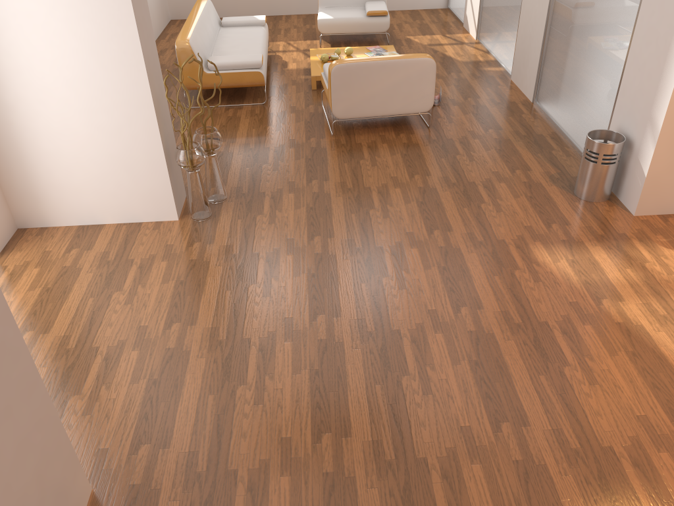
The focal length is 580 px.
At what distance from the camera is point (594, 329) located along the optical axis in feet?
10.2

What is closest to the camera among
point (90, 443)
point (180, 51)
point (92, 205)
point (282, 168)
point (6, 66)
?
point (90, 443)

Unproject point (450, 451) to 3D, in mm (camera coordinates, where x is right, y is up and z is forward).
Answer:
(487, -851, 2504)

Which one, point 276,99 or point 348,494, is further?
point 276,99

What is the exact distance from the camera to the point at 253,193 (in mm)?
4413

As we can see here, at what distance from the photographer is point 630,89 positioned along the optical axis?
3968 mm

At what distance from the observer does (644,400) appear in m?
2.70

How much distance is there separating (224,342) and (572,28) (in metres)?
3.86

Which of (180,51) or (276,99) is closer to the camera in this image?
(180,51)

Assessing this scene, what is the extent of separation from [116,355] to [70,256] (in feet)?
3.55

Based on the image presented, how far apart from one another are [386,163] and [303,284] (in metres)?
1.69

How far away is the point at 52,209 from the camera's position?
4.02 meters

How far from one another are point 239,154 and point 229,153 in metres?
0.09

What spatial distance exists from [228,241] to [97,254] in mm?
850

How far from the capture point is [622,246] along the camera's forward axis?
3.71 metres

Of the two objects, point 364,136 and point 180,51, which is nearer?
point 364,136

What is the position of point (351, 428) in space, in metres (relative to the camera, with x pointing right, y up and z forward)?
(0.06, -0.79, 2.62)

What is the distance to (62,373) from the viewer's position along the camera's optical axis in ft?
9.66

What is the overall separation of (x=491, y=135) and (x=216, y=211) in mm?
2531

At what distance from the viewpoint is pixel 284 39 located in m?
7.86

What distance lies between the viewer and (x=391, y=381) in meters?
2.84

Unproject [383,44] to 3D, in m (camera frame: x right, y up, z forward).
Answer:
(0.60, 2.70, 7.56)

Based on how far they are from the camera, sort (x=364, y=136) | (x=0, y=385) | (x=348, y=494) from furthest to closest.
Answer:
(x=364, y=136) → (x=348, y=494) → (x=0, y=385)
